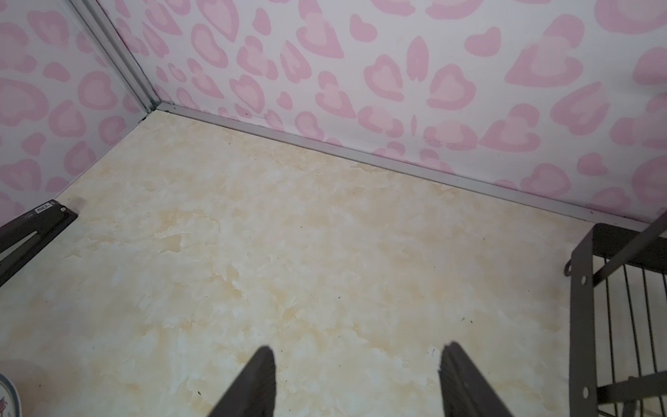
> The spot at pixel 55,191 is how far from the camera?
Approx. 63.6 cm.
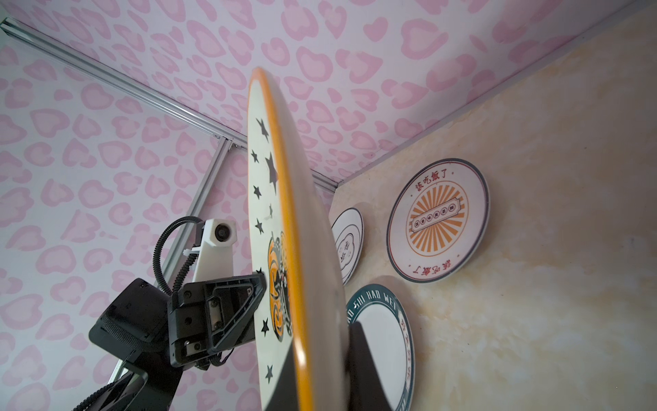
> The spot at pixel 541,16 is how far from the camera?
Approx. 27.2 cm.
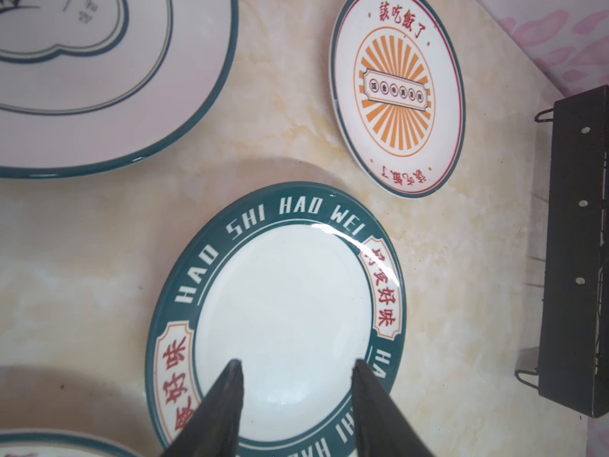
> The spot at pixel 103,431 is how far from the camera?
Approx. 13.8 cm.
